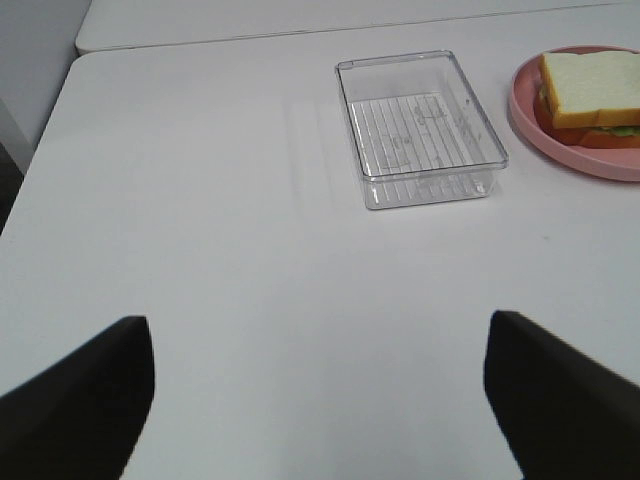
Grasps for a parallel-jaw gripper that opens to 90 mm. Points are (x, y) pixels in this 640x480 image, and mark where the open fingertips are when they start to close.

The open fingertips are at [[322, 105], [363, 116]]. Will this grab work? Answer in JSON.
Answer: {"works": true}

